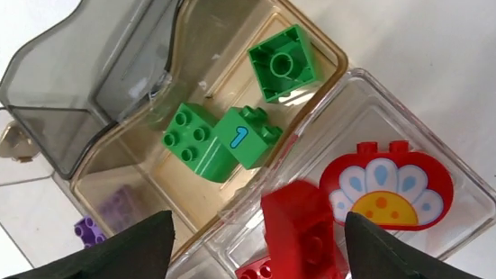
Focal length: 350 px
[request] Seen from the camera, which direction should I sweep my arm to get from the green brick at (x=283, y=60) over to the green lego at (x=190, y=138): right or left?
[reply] Left
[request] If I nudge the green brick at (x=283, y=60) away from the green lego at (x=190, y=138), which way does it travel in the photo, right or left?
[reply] Right
